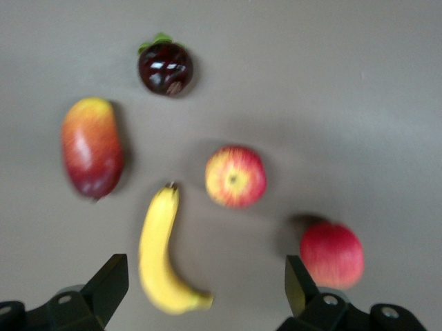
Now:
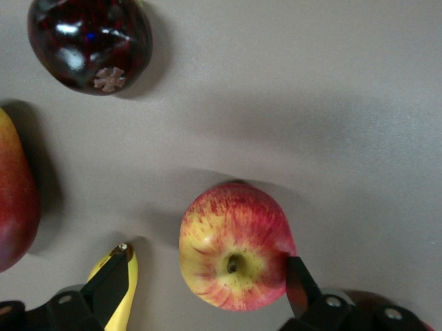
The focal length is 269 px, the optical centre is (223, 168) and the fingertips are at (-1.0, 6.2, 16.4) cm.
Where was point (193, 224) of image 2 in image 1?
[213, 160]
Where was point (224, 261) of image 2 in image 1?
[228, 178]
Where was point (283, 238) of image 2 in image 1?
[259, 169]
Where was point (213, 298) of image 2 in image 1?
[223, 194]
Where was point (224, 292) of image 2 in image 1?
[229, 192]
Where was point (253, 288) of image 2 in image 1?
[243, 191]
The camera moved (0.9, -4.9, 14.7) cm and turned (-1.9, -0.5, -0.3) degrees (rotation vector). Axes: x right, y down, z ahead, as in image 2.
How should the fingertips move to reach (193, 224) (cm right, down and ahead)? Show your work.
Match in image 1: (213, 160)
Lens distortion: small
Corrected for the turn = (213, 160) rotated by (1.9, 0.5, 0.3) degrees = (215, 151)
Shift in y = 151 - 224 = -73 px
Pixels from centre = 151 - 168 = -17 px
Depth = (focal length * move down - pixels from centre * move ahead) / shift = (269 * (-4.9) - (-17) * 14.7) / (-73) = (-1318.1 - (-249.9)) / (-73) = -1068.2 / (-73) = 14.6 cm
Right of the camera = (x - centre x) * depth / focal length = (193 - 223) * 14.6 / 269 = -1.6 cm
Down from the camera = (y - centre y) * depth / focal length = (224 - 168) * 14.6 / 269 = 3.0 cm
Offset = (right, down, depth) - fingertips = (-1.6, 3.0, 14.6) - (-1.0, 6.2, 16.4) = (-0.6, -3.2, -1.8) cm
Between the fingers? no
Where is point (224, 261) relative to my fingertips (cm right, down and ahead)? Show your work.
Match in image 1: (228, 178)
Lens distortion: small
Corrected for the turn = (228, 178) rotated by (1.9, 0.5, 0.3) degrees = (230, 169)
Shift in y = 169 - 261 = -92 px
Pixels from centre = 169 - 168 = 1 px
Depth = (focal length * move down - pixels from centre * move ahead) / shift = (269 * (-4.9) - 1 * 14.7) / (-92) = (-1318.1 - 14.7) / (-92) = -1332.8 / (-92) = 14.5 cm
Right of the camera = (x - centre x) * depth / focal length = (224 - 223) * 14.5 / 269 = 0.1 cm
Down from the camera = (y - centre y) * depth / focal length = (261 - 168) * 14.5 / 269 = 5.0 cm
Offset = (right, down, depth) - fingertips = (0.1, 5.0, 14.5) - (-1.0, 6.2, 16.4) = (1.1, -1.2, -1.9) cm
Between the fingers? maybe
